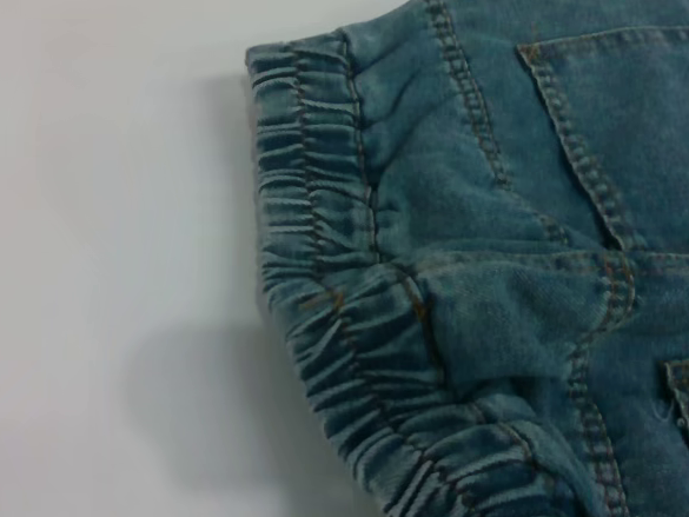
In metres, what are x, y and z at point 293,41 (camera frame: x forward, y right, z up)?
(0.307, -0.022, 0.092)

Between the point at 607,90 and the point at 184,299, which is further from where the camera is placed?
the point at 607,90

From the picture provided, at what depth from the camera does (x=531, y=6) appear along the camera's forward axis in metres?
0.37

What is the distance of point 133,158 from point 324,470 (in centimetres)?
14.7

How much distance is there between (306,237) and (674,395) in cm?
15.7

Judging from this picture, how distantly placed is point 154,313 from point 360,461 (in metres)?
0.09

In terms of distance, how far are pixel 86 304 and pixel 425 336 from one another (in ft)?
0.41

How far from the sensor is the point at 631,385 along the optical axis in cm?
28.4

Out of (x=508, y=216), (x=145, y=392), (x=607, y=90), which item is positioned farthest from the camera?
(x=607, y=90)

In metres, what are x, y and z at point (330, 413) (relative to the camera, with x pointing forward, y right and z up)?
(0.247, -0.005, -0.054)

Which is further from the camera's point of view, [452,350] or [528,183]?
[528,183]

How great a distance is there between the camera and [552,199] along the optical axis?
1.049ft

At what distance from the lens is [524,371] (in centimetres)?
26.5

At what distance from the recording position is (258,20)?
34.1cm

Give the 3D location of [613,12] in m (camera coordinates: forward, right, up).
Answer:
(0.382, 0.140, 0.128)

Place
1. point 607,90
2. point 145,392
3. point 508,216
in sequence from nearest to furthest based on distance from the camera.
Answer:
point 145,392, point 508,216, point 607,90

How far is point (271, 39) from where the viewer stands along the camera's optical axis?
33.7 centimetres

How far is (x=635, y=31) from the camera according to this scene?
0.38 metres

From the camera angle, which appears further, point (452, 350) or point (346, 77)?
point (346, 77)

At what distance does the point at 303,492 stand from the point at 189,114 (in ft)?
0.54

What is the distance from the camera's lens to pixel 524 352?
0.876ft

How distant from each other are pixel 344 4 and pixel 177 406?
214mm

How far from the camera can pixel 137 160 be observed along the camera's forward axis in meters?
0.29
